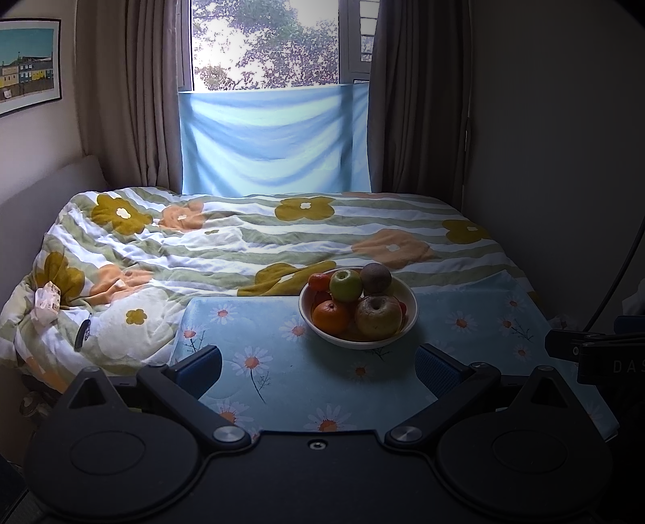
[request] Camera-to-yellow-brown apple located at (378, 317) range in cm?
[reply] About 42.4 centimeters.
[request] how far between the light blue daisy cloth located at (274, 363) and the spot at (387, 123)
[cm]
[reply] About 146.9 centimeters.
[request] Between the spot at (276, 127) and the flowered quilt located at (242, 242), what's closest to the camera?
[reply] The flowered quilt located at (242, 242).
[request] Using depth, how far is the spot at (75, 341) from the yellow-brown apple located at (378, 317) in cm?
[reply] About 86.0 centimeters.
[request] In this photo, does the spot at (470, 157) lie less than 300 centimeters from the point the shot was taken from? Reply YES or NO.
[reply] YES.
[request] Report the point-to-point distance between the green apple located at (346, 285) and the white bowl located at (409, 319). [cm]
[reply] About 12.1 centimeters.
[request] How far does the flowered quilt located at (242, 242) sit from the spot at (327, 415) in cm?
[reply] About 86.8 centimeters.
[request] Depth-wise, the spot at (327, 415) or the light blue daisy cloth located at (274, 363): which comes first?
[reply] The spot at (327, 415).
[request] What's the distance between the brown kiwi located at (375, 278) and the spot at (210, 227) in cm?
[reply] About 95.1 centimeters.
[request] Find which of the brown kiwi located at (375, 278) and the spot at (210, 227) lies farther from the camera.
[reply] The spot at (210, 227).
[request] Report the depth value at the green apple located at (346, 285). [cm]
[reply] About 46.3 centimeters.
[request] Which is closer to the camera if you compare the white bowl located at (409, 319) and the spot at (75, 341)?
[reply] The white bowl located at (409, 319).
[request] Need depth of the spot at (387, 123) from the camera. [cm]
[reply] About 144.4 centimeters.
